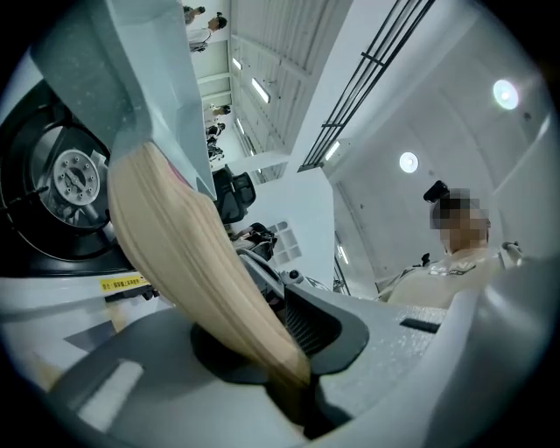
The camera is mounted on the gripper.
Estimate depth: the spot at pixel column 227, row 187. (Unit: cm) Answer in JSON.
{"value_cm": 103}

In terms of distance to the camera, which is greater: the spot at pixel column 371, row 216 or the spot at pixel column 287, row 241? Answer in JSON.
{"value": "spot at pixel column 371, row 216"}

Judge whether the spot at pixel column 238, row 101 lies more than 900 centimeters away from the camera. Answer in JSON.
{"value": false}

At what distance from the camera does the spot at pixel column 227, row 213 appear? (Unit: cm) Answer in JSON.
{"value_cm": 102}

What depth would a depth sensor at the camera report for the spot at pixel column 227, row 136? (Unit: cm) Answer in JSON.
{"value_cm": 511}

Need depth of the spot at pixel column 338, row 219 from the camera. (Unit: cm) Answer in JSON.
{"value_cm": 714}

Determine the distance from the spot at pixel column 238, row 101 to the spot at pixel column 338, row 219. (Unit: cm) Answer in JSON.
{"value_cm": 755}

